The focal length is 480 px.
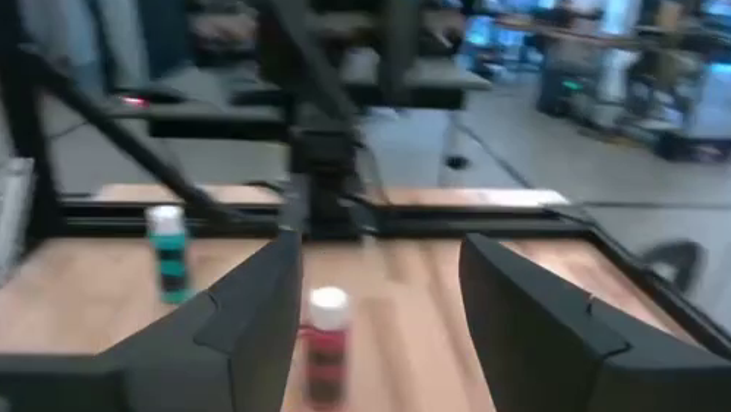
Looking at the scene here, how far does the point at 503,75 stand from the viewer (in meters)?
5.51

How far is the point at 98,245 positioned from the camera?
1.889ft

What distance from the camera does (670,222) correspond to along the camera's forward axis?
9.158ft

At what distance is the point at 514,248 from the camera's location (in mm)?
639

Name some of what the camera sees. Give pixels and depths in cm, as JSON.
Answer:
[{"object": "red bottle", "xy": [323, 348], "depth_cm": 34.4}, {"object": "teal-capped bottle", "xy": [169, 251], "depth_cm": 45.7}]

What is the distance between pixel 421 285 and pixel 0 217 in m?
0.48

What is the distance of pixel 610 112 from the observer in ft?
14.76

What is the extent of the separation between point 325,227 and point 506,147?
365.2 cm

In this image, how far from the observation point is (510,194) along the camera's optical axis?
798 millimetres

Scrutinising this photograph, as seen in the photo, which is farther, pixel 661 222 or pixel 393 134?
pixel 393 134

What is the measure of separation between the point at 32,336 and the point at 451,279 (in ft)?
1.42

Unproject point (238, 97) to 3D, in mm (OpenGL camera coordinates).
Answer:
(-280, 238, -1026)

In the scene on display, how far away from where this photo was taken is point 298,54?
0.844 feet

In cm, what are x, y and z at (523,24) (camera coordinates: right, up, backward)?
(167.9, 193.6, -509.0)

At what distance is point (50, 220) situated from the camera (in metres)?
0.58

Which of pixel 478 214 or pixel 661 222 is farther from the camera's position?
pixel 661 222

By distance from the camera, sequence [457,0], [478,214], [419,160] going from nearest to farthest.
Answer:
[457,0] < [478,214] < [419,160]

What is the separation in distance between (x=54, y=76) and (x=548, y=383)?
607mm
